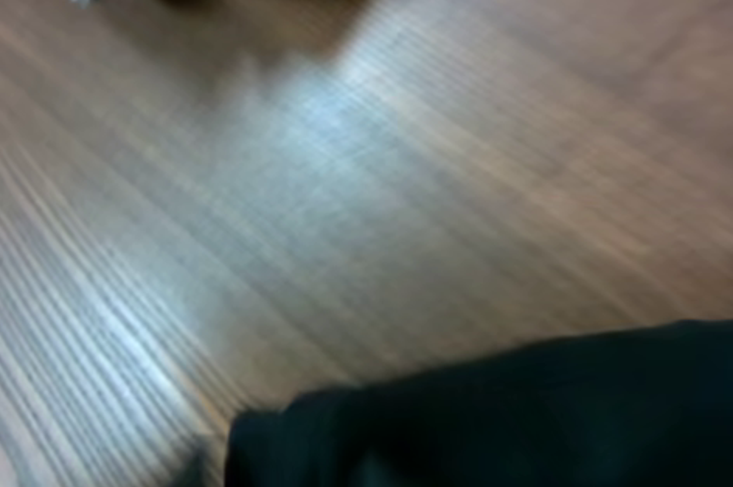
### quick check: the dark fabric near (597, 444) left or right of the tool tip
Right.

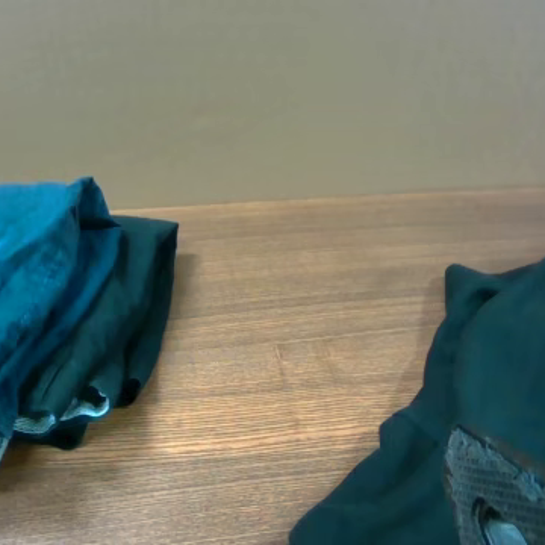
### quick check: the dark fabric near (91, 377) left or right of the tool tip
Left.

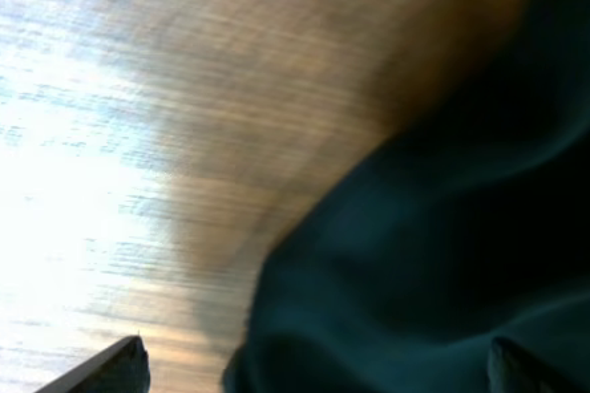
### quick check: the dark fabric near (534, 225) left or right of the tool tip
Right.

